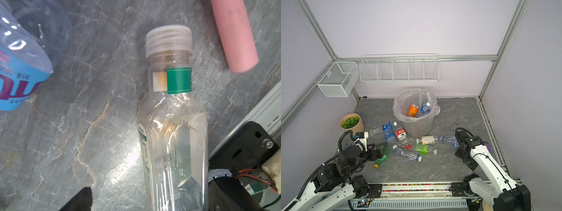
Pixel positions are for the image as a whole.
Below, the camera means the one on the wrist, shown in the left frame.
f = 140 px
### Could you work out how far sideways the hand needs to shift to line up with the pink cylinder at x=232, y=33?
Looks like 7.4 cm right.

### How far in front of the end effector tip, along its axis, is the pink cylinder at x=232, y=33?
About 7.7 cm, forward only.

